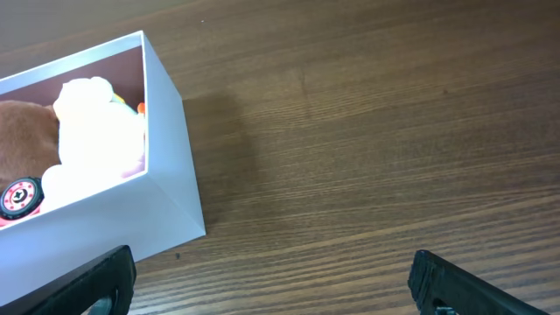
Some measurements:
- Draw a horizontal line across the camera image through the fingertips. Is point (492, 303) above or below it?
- below
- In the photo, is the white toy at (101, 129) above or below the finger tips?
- above
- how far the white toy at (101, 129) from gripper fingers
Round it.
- 20 cm
